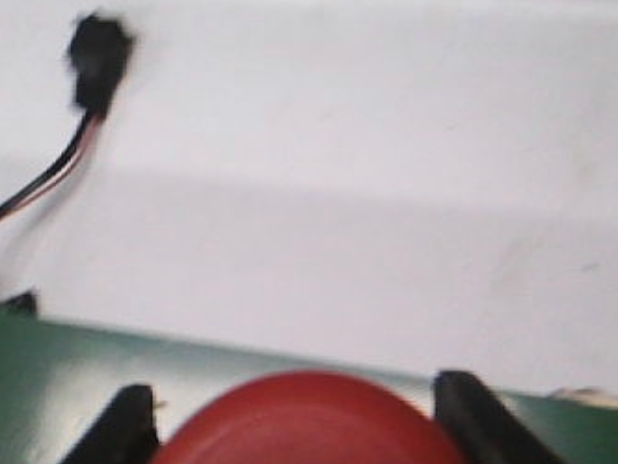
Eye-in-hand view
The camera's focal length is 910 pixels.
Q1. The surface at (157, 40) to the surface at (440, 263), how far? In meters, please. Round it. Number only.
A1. 0.15

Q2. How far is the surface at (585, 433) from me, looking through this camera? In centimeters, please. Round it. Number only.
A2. 21

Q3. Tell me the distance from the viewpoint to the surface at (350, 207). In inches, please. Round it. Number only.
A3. 13

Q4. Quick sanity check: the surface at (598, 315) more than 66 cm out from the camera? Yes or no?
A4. no

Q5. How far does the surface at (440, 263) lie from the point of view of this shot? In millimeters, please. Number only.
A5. 307

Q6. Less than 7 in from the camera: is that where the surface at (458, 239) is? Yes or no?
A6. no

